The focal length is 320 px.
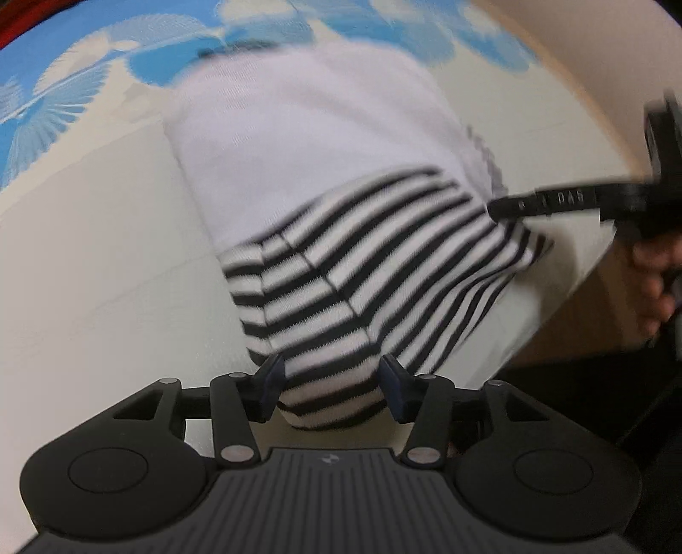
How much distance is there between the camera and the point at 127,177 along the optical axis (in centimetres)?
24.2

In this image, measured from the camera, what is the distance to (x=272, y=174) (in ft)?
0.619

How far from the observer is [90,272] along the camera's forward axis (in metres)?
0.207

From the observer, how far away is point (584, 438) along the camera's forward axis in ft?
0.173

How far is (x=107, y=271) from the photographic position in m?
0.211

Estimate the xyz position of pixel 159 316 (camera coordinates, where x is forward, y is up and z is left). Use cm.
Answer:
(21.4, -2.4, 13.2)

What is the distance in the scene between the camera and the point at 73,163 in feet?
0.753

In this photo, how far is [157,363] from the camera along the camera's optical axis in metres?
0.203

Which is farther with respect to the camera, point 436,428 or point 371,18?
point 371,18

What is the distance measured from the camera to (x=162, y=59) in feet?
1.002

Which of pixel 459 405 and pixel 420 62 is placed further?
pixel 420 62

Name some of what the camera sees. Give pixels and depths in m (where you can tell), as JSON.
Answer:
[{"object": "dark bar", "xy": [567, 200]}, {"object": "bedspread", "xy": [85, 264], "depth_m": 0.207}]

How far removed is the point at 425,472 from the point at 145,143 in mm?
344

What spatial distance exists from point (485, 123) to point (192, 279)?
0.459 meters

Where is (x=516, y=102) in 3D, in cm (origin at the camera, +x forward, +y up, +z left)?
(47.6, 36.0, -36.0)

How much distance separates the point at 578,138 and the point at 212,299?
31.78 inches

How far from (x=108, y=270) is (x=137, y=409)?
0.190 metres

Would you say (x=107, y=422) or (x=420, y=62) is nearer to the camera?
(x=107, y=422)
